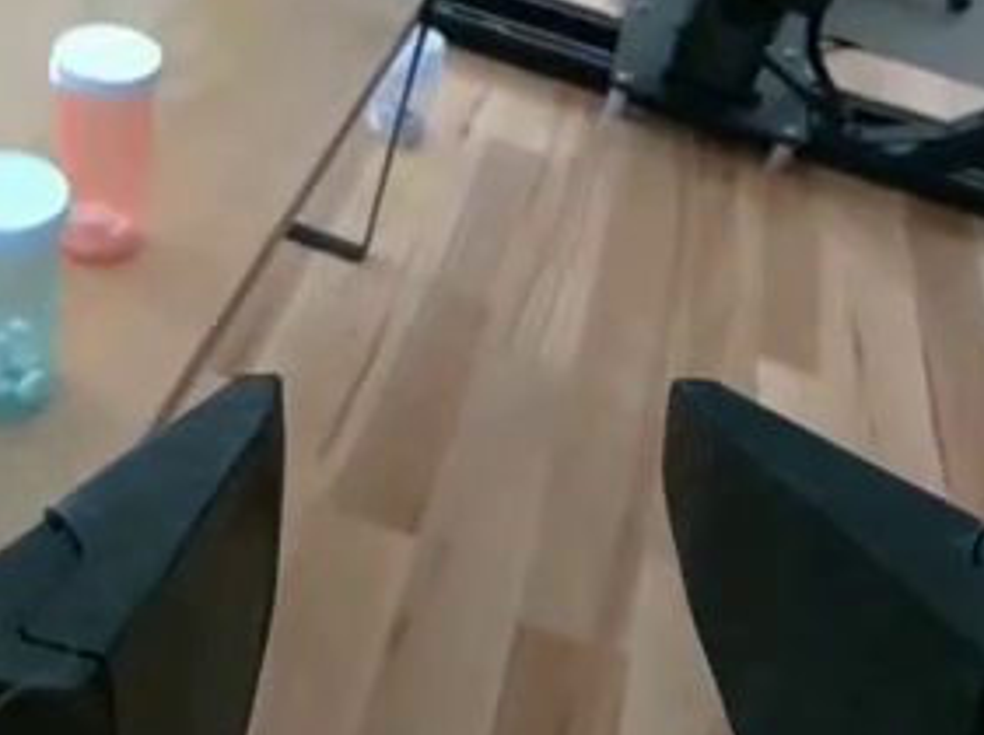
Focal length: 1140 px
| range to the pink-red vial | 28.1 cm |
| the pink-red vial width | 2.5 cm |
